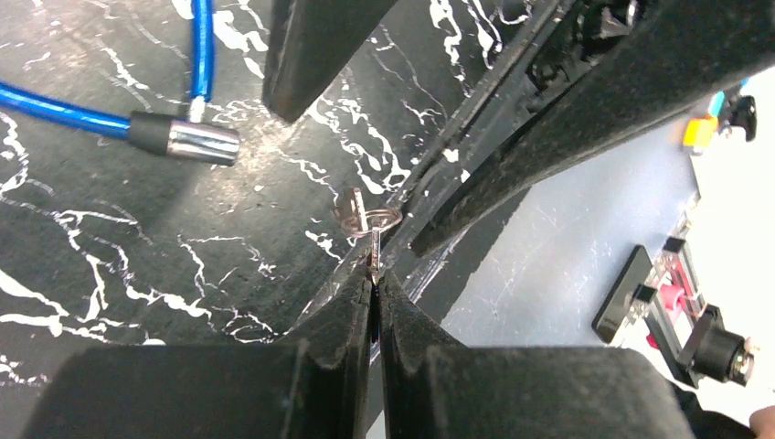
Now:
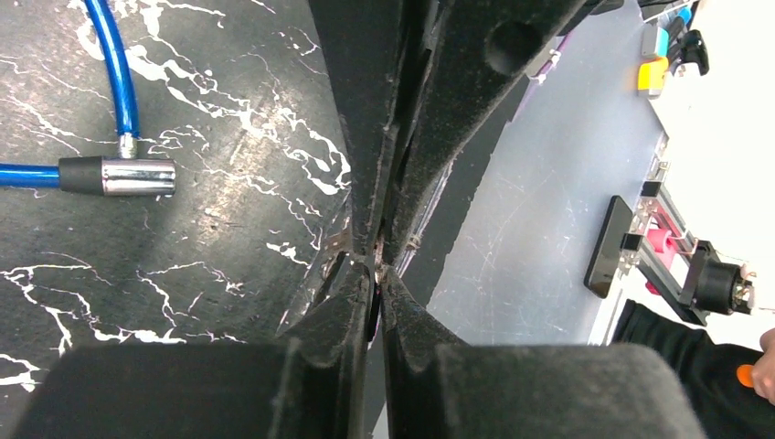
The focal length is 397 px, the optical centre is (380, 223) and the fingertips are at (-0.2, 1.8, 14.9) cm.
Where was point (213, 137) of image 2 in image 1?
[277, 116]
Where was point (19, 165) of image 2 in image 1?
[92, 109]
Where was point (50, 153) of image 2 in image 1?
[122, 103]
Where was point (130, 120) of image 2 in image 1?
[205, 84]
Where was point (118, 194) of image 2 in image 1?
[179, 156]
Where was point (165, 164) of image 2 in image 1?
[231, 135]
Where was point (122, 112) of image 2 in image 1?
[199, 75]
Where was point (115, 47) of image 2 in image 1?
[206, 8]
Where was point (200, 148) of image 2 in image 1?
[263, 125]
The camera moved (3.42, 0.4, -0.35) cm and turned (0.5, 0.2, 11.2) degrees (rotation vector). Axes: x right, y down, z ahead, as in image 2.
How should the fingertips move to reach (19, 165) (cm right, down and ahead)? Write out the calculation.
Match in image 1: (92, 109)
Lens distortion: small
Without the rotation = (92, 109) rotated by (-0.5, -0.2, -11.2) degrees = (74, 171)
Shift in x = 74 − 19 = 55 px
Pixels from centre = 74 − 380 = -306 px
Depth = (focal length × move right − pixels from centre × move ahead) / shift = (397 × 3.42 − (-306) × (-0.35)) / 55 = (1357.74 − 107.1) / 55 = 1250.64 / 55 = 22.7 cm
Right of the camera ≈ -21.0 cm
Down from the camera ≈ -3.4 cm
From the fingertips = (right, down, depth) − fingertips = (-21.0, -3.4, 22.7) − (-0.2, 1.8, 14.9) = (-20.8, -5.2, 7.8) cm
Between the fingers? no
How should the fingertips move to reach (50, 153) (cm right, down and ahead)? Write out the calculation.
Match in image 1: (122, 103)
Lens distortion: small
Without the rotation = (122, 103) rotated by (-0.5, -0.2, -11.2) degrees = (102, 159)
Shift in x = 102 − 50 = 52 px
Pixels from centre = 102 − 380 = -278 px
Depth = (focal length × move right − pixels from centre × move ahead) / shift = (397 × 3.42 − (-278) × (-0.35)) / 52 = (1357.74 − 97.3) / 52 = 1260.44 / 52 = 24.2 cm
Right of the camera ≈ -20.4 cm
Down from the camera ≈ -4.3 cm
From the fingertips = (right, down, depth) − fingertips = (-20.4, -4.3, 24.2) − (-0.2, 1.8, 14.9) = (-20.2, -6.1, 9.3) cm
Between the fingers? no
